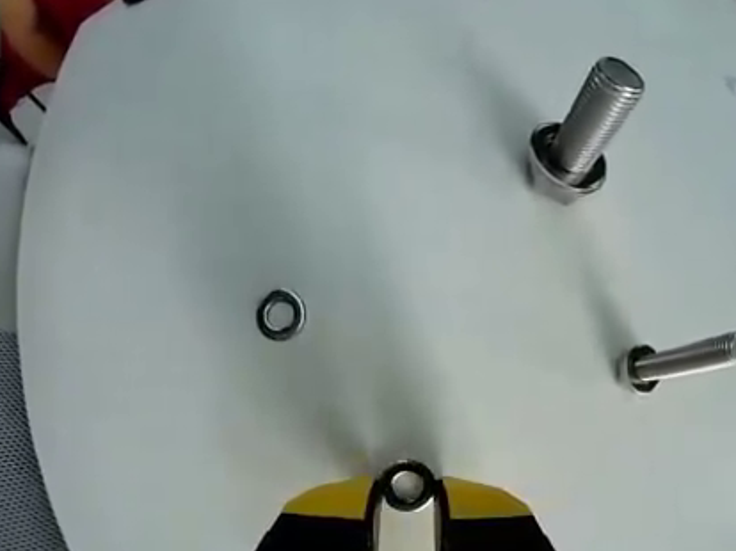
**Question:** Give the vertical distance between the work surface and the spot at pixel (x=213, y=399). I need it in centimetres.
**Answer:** 0.0 cm

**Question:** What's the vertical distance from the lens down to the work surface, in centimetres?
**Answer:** 13.6 cm

